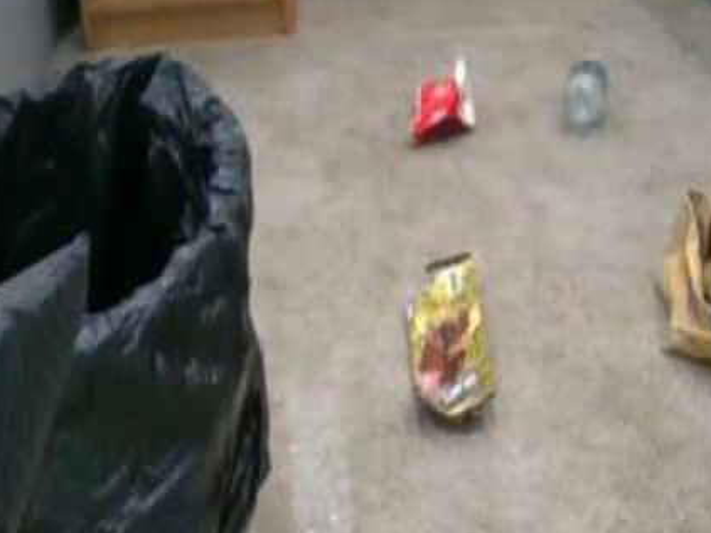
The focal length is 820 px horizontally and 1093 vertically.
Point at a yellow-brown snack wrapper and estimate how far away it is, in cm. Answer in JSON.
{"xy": [449, 341], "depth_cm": 78.3}
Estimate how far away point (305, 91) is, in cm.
133.3
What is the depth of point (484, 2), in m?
1.633
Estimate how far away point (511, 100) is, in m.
1.255
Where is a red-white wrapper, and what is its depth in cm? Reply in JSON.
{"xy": [438, 103], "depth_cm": 115.5}
